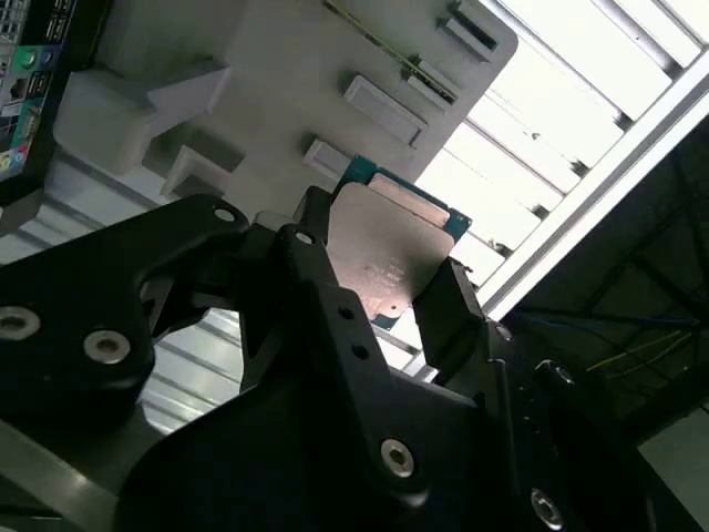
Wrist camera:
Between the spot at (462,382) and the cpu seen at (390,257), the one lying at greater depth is the cpu seen at (390,257).
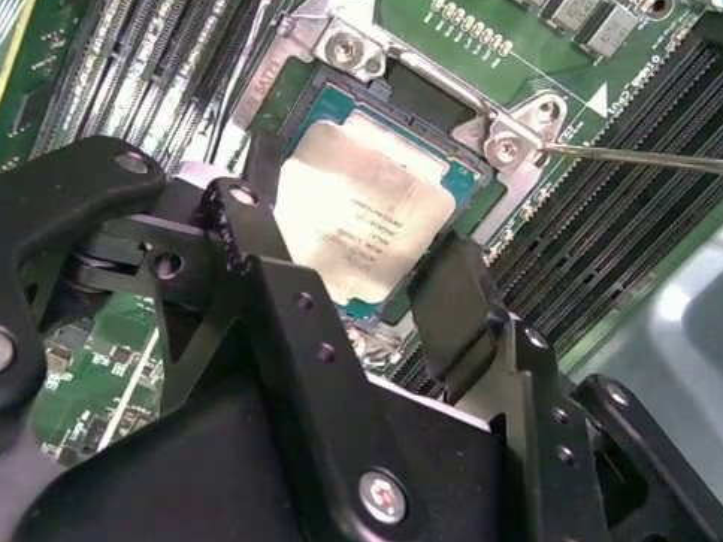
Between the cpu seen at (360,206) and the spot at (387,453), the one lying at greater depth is the cpu seen at (360,206).
